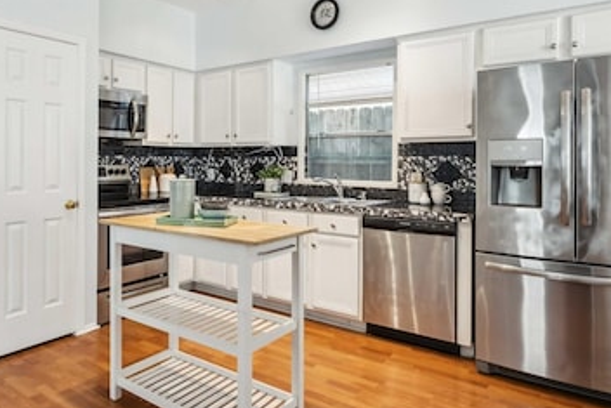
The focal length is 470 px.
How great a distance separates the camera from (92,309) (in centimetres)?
340

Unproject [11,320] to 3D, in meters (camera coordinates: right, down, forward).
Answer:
(-1.94, 0.77, 2.84)

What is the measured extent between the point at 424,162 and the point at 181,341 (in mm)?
2336

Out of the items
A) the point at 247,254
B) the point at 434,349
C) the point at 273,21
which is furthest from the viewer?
the point at 273,21

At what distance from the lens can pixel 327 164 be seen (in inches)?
178

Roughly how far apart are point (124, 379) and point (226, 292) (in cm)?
197

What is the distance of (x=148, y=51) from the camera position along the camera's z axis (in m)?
4.13

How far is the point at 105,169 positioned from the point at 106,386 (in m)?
2.11

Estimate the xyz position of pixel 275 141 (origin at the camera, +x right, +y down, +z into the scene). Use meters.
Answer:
(-0.31, -0.60, 4.38)

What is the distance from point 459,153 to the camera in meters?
3.80

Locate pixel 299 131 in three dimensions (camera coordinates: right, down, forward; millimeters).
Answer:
(-87, -727, 4582)

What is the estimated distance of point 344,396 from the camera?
2.73 metres

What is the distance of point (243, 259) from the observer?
1999 millimetres

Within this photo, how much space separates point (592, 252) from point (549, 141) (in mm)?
639

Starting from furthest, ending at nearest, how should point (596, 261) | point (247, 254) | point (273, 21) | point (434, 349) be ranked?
point (273, 21) > point (434, 349) > point (596, 261) > point (247, 254)

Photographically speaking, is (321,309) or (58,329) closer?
(58,329)

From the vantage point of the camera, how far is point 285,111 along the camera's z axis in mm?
4457

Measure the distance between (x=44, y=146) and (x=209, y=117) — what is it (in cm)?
198

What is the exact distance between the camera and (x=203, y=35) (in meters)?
4.60

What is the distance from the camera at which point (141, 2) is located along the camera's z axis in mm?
4042

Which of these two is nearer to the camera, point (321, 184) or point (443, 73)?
point (443, 73)

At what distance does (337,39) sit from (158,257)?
240cm

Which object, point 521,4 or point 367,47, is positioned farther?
point 367,47
